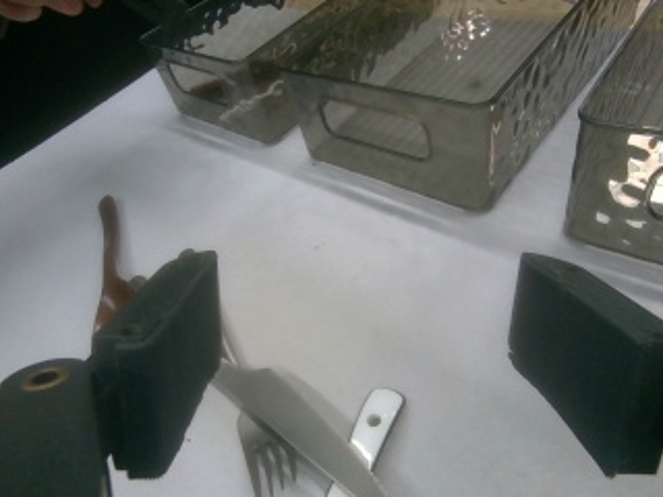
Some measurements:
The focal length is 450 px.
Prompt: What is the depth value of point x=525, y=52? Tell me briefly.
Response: Looks like 15.0 inches.

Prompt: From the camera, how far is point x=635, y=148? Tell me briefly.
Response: Estimated at 7.4 inches.

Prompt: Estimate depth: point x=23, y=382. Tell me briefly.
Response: Approximately 2.5 inches.

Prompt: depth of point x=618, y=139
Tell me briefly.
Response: Maybe 7.5 inches.

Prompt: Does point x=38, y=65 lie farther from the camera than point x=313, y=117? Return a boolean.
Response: True

